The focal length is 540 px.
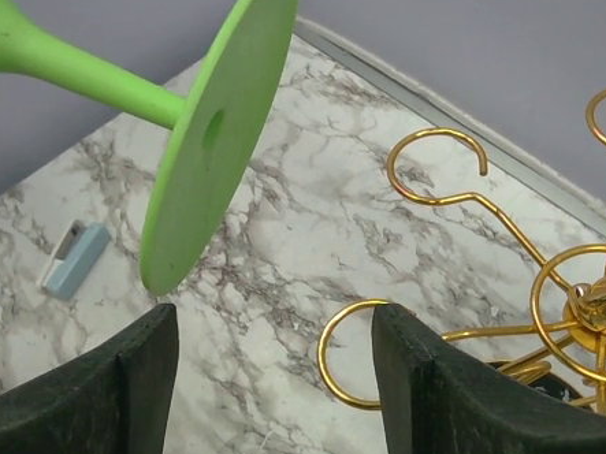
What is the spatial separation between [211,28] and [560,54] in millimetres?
567

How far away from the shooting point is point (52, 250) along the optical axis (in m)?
0.659

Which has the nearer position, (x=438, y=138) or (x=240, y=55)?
(x=240, y=55)

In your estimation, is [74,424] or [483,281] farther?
[483,281]

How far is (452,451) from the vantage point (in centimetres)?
7.7

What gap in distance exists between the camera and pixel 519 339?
0.525m

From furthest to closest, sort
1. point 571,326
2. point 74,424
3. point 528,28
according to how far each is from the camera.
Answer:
point 528,28, point 571,326, point 74,424

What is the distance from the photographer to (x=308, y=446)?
506 mm

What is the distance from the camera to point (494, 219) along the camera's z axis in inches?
23.80

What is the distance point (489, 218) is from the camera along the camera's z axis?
0.607m

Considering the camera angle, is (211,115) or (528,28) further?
(528,28)

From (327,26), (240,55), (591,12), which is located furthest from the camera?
(327,26)

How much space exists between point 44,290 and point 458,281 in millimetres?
499

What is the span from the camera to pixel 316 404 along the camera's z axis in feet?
1.730

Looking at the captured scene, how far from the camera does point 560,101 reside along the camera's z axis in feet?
1.850

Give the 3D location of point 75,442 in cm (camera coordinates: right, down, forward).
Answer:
(-3.3, 3.1, 7.6)

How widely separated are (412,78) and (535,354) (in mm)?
546

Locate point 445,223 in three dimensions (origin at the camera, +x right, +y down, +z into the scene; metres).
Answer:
(0.162, -0.004, 0.615)

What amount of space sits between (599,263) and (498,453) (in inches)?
22.54

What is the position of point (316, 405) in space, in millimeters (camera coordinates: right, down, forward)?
(13, 177, 526)

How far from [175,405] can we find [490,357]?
32.2cm

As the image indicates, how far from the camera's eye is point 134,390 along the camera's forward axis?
0.103 meters

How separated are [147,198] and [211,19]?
13.74 inches
